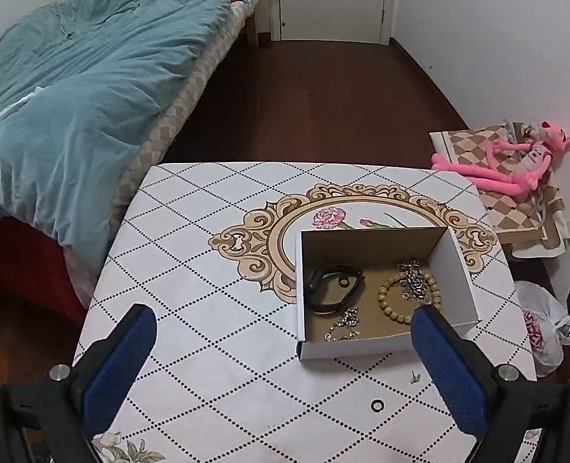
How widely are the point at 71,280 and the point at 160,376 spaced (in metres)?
0.270

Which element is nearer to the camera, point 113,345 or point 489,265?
point 113,345

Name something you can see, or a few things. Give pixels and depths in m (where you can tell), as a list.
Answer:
- tiny stud [415, 376]: 0.286 m
- wooden bead bracelet [406, 297]
- table [203, 302]: 0.345 m
- teal duvet [40, 120]: 0.336 m
- small black ring [376, 405]
- open cardboard box [457, 272]: 0.296 m

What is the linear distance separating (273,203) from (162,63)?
1.389ft

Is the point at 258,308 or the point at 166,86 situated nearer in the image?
the point at 258,308

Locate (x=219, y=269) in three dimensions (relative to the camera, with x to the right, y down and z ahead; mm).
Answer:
(-80, 47, 373)

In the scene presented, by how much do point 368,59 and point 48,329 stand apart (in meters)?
2.253

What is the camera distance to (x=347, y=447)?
0.245 meters

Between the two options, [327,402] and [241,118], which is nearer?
[327,402]

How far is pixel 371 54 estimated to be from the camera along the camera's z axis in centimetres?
189.4

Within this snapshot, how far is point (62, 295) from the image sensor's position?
46.3 cm

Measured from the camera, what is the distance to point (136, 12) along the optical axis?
1.031 metres

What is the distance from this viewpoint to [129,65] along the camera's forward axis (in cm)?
49.7

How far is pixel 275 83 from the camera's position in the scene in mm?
1590

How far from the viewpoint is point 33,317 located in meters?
0.752

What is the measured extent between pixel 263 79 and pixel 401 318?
164.5 cm

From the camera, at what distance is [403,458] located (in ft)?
0.761

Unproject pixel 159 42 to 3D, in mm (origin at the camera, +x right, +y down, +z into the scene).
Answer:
(-300, -445, 595)
